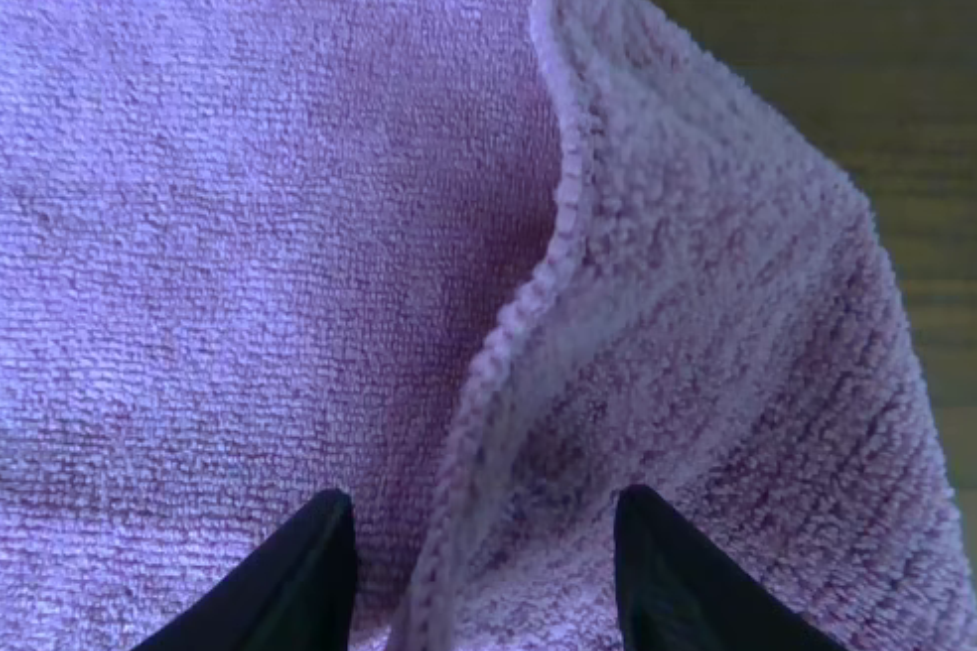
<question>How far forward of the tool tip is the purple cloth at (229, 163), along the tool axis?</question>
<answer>Approx. 5 cm.</answer>
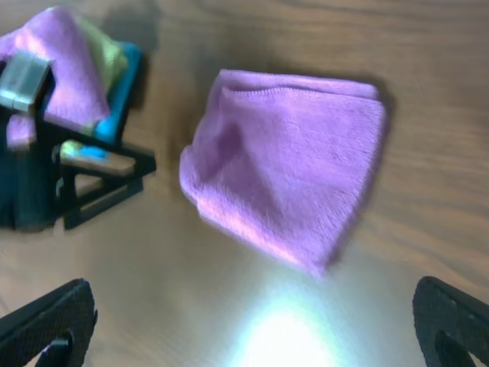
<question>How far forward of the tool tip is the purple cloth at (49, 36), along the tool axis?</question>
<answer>Approx. 31 cm.</answer>
